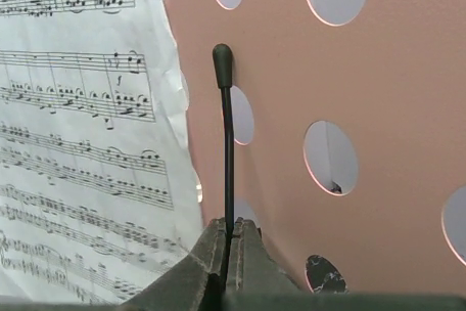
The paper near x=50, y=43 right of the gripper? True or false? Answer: false
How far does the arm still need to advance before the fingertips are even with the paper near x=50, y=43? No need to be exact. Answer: 4 in
